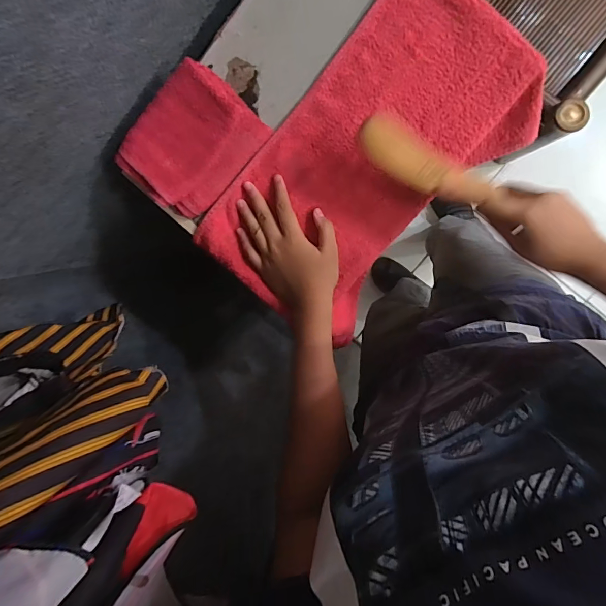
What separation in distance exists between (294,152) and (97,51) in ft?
0.696

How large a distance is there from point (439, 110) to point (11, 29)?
38.8 centimetres

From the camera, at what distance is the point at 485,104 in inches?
15.73

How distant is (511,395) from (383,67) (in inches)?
14.22

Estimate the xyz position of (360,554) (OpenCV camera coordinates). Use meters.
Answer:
(0.034, 0.137, 0.231)

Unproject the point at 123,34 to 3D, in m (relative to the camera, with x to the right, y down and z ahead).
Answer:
(-0.178, -0.271, 0.395)

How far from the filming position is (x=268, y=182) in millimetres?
467

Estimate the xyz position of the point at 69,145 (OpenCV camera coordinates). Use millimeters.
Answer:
(-255, -177, 452)

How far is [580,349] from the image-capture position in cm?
22.2

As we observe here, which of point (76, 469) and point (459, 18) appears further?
point (459, 18)

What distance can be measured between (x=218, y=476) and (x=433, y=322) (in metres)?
0.344

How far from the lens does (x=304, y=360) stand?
17.60 inches

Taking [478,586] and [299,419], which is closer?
[478,586]

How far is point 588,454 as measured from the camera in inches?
7.32

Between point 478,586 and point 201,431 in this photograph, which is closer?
point 478,586

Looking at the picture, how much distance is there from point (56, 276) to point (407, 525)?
57.3 centimetres

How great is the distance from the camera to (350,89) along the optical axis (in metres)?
0.422

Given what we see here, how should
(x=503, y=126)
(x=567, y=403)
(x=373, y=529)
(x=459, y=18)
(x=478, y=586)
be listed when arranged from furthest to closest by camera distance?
(x=503, y=126) → (x=459, y=18) → (x=373, y=529) → (x=567, y=403) → (x=478, y=586)

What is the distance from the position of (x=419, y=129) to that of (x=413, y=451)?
1.103ft

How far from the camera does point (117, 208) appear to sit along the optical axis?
2.023ft

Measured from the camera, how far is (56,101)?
1.285 ft

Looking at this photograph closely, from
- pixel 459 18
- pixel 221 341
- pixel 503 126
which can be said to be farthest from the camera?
pixel 221 341

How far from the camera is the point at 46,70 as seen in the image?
0.361 meters
